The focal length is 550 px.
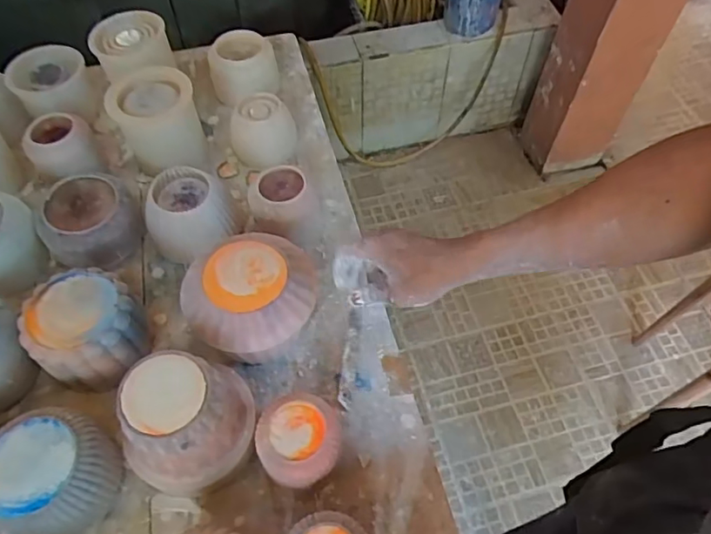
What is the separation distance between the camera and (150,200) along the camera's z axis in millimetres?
612

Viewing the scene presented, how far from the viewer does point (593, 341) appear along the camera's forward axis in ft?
4.543

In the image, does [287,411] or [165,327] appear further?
[165,327]

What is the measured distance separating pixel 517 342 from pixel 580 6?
90.5cm

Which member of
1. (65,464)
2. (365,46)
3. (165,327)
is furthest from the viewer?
(365,46)

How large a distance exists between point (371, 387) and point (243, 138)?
351mm

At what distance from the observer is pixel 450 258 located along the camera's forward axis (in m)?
0.489

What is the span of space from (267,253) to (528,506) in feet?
3.133

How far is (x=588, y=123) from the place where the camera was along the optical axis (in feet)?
5.044

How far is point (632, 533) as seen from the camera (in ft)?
1.194

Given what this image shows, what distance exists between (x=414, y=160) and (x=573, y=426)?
2.860 feet

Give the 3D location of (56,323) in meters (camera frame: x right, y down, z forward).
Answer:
(-0.276, 0.052, 0.505)

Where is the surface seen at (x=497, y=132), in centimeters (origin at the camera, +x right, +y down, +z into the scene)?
(45.9, -43.4, 177.5)

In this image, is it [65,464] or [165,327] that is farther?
[165,327]

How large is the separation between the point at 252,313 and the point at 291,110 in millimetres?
373

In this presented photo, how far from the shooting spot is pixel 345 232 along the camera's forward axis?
0.668 metres

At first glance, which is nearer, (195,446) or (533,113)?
(195,446)

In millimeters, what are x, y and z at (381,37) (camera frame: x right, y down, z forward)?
(70, -613, 1462)

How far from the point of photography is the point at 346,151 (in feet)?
5.354

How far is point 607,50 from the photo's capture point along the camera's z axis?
132.3 cm

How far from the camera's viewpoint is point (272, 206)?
1.943ft

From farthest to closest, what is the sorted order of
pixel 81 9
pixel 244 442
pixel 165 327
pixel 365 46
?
pixel 81 9 → pixel 365 46 → pixel 165 327 → pixel 244 442

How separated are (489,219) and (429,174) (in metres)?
0.237
